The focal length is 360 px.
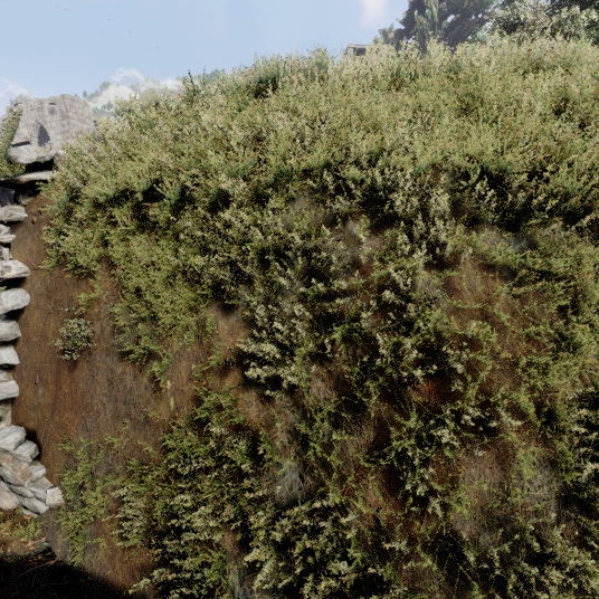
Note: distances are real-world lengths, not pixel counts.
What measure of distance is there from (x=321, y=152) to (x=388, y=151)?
43 centimetres

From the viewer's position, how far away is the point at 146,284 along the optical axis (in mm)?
2536

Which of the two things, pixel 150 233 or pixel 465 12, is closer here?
pixel 150 233

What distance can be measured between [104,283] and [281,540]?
220 centimetres

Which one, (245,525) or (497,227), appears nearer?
(245,525)

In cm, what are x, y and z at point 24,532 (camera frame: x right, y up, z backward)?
(-219, -185, -272)

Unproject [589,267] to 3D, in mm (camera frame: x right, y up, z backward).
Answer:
(1371, 148, -1723)

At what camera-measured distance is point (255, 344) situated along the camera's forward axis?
207cm

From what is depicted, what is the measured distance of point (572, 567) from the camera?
1284mm

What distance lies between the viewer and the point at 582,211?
1.74 m

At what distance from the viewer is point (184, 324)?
7.46 feet

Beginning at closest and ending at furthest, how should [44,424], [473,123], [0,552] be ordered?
[473,123]
[0,552]
[44,424]

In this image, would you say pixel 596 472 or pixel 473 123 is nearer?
pixel 596 472

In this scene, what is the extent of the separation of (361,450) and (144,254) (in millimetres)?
1859

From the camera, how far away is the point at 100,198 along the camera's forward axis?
8.67 ft

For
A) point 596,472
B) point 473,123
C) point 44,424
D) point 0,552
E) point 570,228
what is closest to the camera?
point 596,472

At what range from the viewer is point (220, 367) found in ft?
6.92

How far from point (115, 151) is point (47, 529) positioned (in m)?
3.02

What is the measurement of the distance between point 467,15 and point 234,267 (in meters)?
37.9

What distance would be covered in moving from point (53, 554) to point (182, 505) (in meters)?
1.69

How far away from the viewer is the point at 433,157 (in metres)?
1.98

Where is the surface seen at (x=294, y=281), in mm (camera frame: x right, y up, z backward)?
(-30, 103, -2050)

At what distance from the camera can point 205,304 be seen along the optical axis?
221 cm
